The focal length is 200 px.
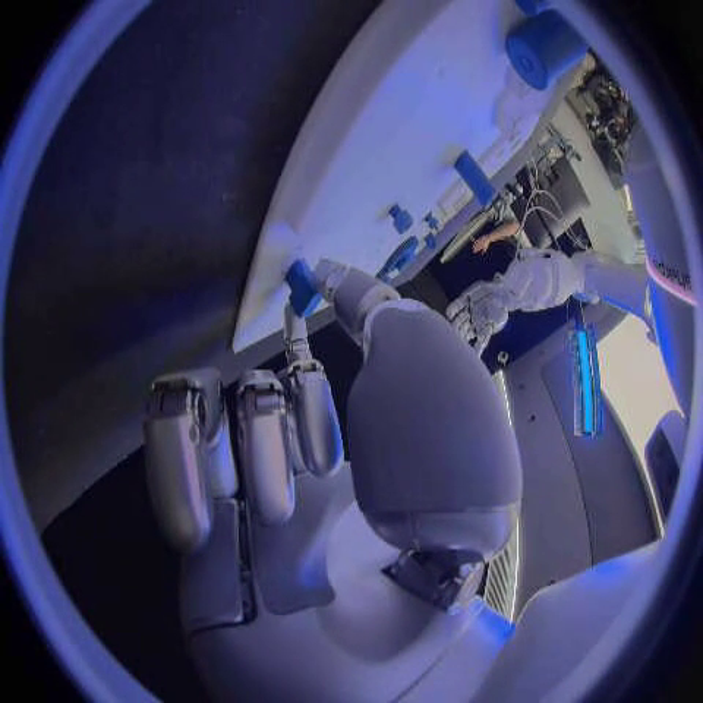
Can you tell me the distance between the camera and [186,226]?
0.184 feet

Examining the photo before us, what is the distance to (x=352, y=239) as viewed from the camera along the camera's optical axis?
151mm

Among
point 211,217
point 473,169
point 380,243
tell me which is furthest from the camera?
point 380,243

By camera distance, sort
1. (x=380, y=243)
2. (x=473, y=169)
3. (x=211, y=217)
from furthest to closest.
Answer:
(x=380, y=243)
(x=473, y=169)
(x=211, y=217)

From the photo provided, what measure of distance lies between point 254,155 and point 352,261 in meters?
0.14

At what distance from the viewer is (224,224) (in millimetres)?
70

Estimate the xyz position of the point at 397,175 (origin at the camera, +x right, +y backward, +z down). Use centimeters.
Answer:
(2.9, -9.2, -7.9)

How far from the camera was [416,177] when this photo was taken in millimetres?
106

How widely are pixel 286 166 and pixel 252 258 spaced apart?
0.151ft

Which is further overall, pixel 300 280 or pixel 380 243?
pixel 380 243

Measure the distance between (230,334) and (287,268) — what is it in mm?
67

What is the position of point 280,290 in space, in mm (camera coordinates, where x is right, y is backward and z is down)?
(-49, -139, -36)

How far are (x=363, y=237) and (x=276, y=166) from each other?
0.11m

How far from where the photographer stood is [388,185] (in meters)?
0.10

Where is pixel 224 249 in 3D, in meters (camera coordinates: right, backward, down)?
(-0.059, -0.080, -0.040)

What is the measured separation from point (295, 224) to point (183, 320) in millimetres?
78

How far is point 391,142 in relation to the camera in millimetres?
67

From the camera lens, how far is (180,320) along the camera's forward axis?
0.289 ft

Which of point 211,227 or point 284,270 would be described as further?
point 284,270

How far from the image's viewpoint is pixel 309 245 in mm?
119

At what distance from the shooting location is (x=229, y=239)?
78 mm

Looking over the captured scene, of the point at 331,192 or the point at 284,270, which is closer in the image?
the point at 331,192

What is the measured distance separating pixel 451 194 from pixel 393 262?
11.3 cm
